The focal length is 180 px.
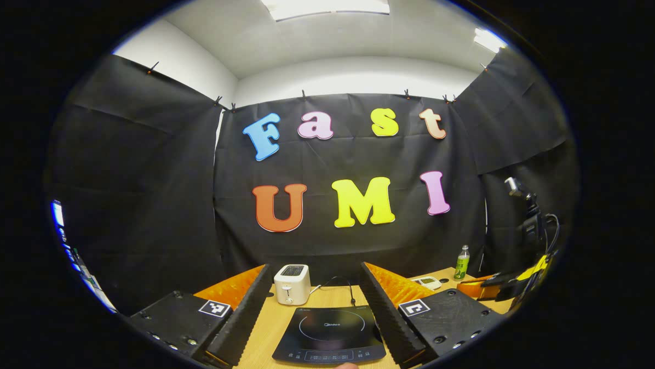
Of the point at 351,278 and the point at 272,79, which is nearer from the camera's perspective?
the point at 351,278

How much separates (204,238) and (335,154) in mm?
952

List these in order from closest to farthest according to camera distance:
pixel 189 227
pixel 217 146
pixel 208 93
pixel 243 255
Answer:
pixel 189 227 < pixel 243 255 < pixel 217 146 < pixel 208 93

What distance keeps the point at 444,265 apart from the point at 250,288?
3.586 feet

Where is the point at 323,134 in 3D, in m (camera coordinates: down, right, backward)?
(-0.357, -0.020, -1.064)

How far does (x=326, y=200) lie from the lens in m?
0.956

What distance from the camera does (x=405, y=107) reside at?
1.113 m

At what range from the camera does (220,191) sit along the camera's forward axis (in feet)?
3.116

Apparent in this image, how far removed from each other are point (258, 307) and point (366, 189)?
93.0 centimetres

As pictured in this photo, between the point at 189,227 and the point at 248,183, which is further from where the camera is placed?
the point at 248,183

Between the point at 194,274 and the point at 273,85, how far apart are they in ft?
6.910

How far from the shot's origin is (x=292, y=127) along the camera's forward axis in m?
1.084

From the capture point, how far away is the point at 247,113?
3.740ft

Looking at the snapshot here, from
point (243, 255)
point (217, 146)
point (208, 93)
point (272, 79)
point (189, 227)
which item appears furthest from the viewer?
point (272, 79)

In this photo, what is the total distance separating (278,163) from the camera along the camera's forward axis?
3.321ft

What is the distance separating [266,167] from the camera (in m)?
1.003

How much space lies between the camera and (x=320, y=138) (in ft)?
3.460

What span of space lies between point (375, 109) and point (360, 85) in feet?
1.702

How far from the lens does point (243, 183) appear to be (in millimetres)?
969

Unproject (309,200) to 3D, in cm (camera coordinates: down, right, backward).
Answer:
(10.3, -9.8, -95.5)

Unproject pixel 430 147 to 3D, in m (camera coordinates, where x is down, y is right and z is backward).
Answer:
(-0.281, 0.676, -0.987)

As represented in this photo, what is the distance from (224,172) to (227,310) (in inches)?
44.22

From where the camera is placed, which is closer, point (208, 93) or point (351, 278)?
point (351, 278)
